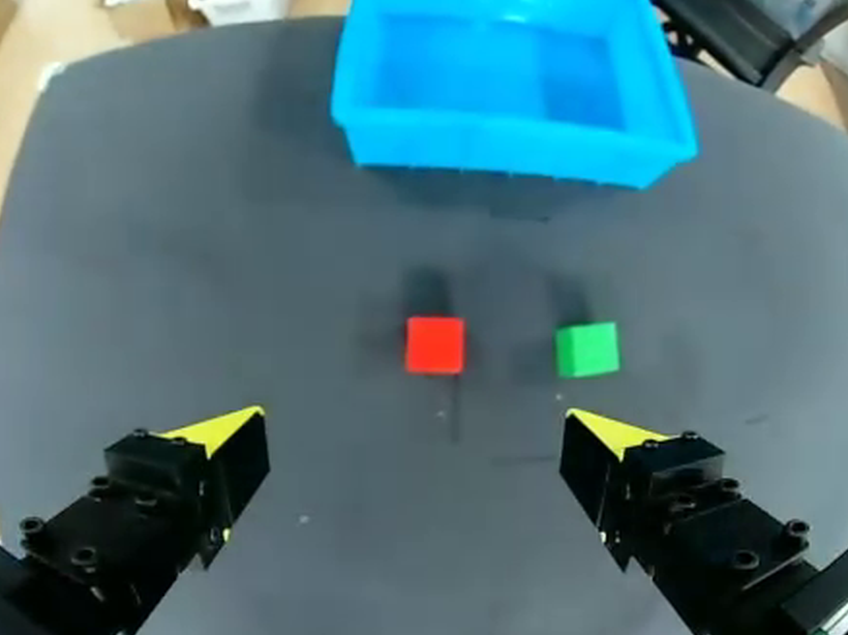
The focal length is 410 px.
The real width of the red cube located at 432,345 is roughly 0.034 metres.
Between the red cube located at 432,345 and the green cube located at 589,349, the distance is 0.095 metres.
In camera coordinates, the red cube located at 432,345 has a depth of 0.225 metres.
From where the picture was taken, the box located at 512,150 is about 0.241 metres away.
